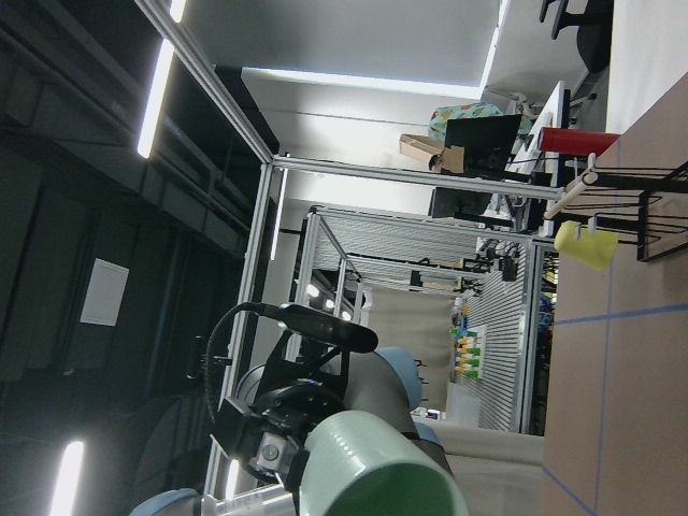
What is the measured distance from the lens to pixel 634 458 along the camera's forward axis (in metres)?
0.843

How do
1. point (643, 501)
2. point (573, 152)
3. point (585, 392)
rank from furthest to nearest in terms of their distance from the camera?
point (573, 152)
point (585, 392)
point (643, 501)

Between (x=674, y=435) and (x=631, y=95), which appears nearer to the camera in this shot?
(x=674, y=435)

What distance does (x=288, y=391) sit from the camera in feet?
1.244

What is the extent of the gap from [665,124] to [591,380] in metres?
0.542

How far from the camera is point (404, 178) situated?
64.63 inches

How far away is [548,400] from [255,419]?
1.265m

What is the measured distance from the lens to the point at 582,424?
1101 millimetres

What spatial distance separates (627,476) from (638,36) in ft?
3.719

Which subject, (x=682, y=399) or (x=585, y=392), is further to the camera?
(x=585, y=392)

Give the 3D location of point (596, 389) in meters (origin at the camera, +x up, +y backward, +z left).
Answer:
(-0.283, -1.049, -0.533)

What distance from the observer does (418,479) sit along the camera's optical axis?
26.8 centimetres

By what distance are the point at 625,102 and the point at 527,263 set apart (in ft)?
2.561

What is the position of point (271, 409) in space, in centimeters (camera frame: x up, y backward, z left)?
(-11.2, -36.4, 5.3)

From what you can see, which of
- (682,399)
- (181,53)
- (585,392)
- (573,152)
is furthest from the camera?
(573,152)

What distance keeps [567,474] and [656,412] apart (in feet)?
1.468

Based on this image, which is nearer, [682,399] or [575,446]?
[682,399]

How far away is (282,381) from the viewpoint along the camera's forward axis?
41.6cm

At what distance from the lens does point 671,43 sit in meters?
1.130

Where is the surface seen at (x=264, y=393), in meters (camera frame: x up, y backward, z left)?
(-0.112, -0.403, 0.064)

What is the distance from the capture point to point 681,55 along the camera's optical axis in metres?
1.077

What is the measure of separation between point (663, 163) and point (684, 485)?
0.525 meters

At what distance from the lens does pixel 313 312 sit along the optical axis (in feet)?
1.325
